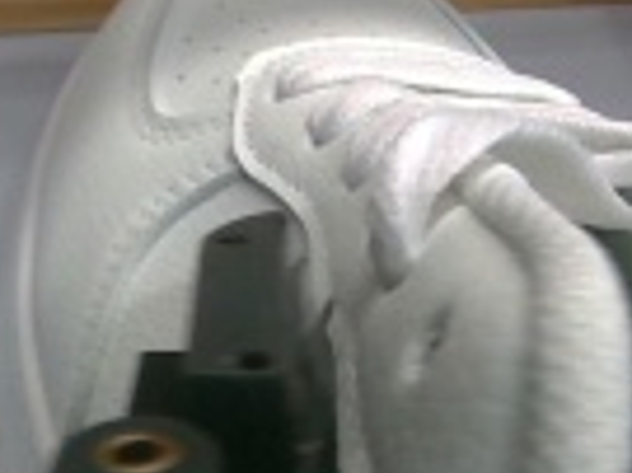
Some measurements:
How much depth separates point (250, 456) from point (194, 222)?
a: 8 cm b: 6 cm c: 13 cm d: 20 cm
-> b: 6 cm
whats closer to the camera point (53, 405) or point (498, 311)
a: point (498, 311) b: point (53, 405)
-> a: point (498, 311)
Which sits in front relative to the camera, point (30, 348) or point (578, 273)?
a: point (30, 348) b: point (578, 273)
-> b: point (578, 273)
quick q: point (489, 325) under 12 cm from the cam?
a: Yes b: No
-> a: Yes
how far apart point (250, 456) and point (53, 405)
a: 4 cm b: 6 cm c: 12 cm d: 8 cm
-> b: 6 cm
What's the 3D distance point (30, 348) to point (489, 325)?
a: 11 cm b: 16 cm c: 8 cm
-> c: 8 cm
